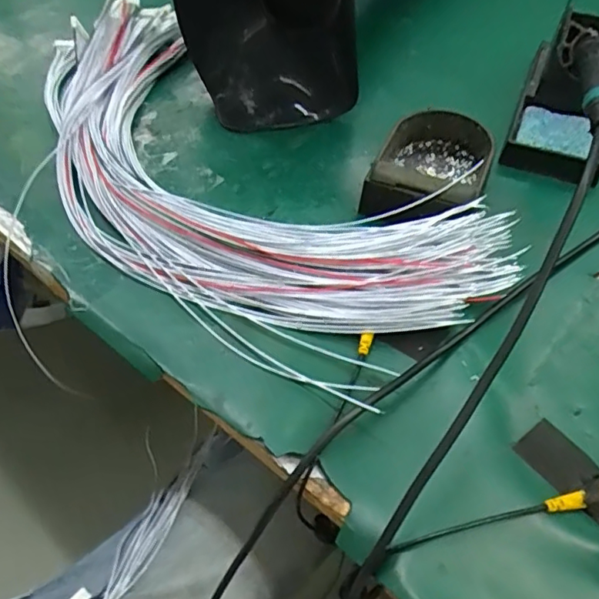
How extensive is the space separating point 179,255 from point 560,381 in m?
0.243

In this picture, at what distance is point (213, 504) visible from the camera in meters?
0.418

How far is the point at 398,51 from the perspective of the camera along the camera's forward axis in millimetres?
502

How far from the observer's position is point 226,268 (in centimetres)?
36.5

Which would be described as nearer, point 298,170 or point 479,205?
point 479,205

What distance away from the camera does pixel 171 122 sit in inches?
18.62

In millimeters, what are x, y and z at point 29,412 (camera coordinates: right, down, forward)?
(-594, 248, 1227)

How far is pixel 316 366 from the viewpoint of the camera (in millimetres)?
329

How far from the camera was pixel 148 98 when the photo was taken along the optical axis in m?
0.486

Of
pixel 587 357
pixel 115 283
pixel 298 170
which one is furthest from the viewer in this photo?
pixel 298 170

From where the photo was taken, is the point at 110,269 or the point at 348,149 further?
the point at 348,149

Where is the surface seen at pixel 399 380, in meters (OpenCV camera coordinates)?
(0.055, 0.044, 0.309)

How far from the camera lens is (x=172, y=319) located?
36.0cm

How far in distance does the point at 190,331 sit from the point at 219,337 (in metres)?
0.021

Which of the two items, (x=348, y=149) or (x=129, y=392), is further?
(x=129, y=392)

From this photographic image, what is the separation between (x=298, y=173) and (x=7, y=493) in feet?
3.855

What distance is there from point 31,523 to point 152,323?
1144 mm

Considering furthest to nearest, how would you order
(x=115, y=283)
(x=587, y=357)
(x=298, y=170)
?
1. (x=298, y=170)
2. (x=115, y=283)
3. (x=587, y=357)

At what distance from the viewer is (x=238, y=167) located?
17.14 inches

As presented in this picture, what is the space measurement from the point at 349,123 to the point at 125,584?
0.377m

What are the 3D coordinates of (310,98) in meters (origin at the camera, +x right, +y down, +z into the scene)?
(0.009, -0.163, 0.458)

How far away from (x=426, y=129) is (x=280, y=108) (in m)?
0.118

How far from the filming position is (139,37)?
49.0 cm
